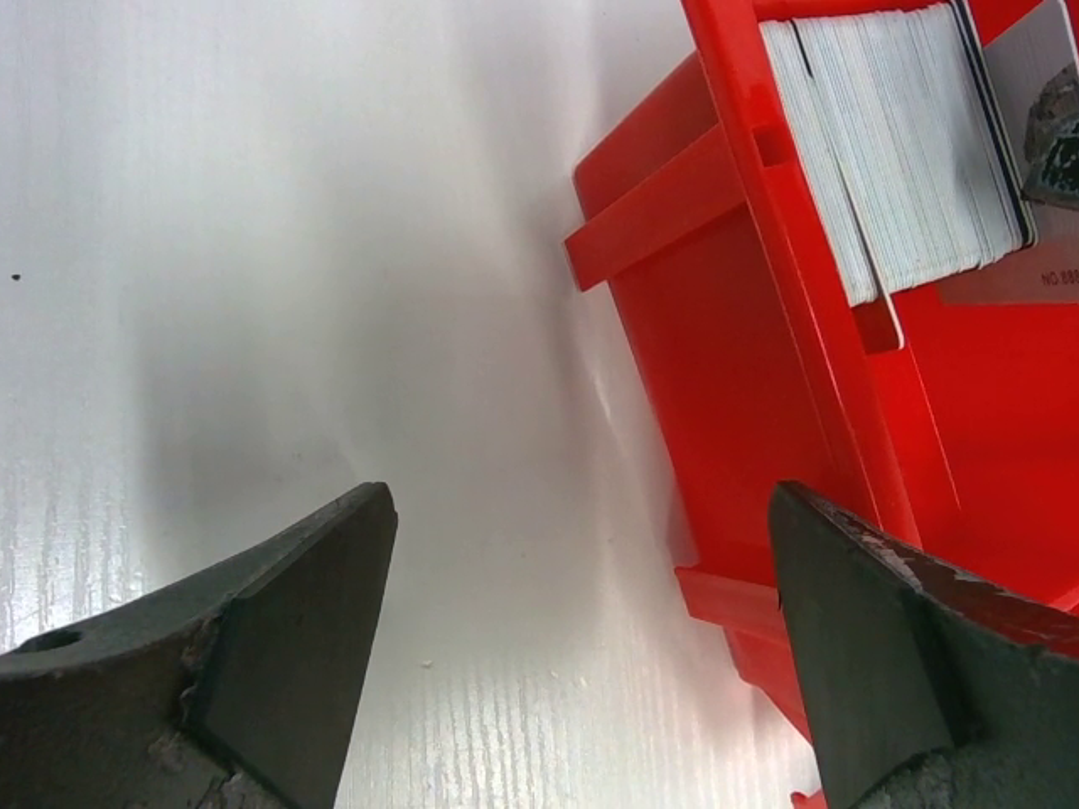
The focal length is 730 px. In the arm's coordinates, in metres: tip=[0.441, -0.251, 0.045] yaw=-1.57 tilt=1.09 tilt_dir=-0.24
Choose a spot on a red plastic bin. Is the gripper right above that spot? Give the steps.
Red plastic bin: at (1027, 439)
Spot straight below the gripper: (526, 501)
Gap right in the image ≈ 0.147 m
Gap up in the image ≈ 0.018 m
Image right, in the arm's axes = (cos(yaw), sin(yaw)) = (cos(-1.57), sin(-1.57)) = (0.001, -1.000)
Image up, in the arm's axes = (-sin(yaw), cos(yaw)) = (1.000, 0.001)
Move = gap right × image right + gap up × image up = 0.147 × (0.001, -1.000) + 0.018 × (1.000, 0.001) = (0.018, -0.147) m
New position = tip + move = (0.441, -0.251) + (0.018, -0.147) = (0.459, -0.398) m
Length of the move = √(0.018² + (-0.147)²) = 0.148 m
Lined up (within 0.02 m)? 0.148 ≥ 0.02, so no
